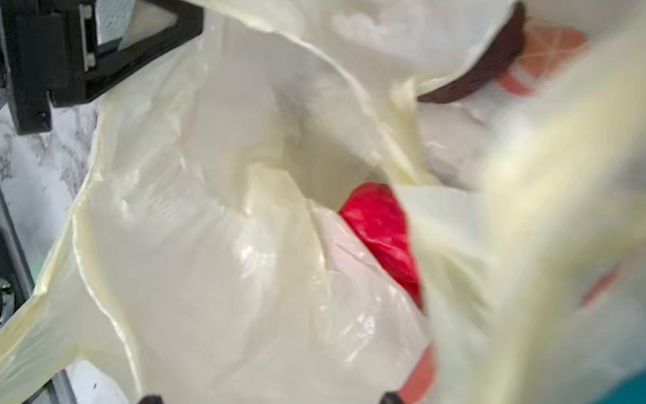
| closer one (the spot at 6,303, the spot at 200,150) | the spot at 200,150 |
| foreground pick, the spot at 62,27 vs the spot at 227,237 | the spot at 62,27 |
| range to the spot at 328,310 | 9 inches |
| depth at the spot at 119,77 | 8 inches |
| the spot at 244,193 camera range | 10 inches |
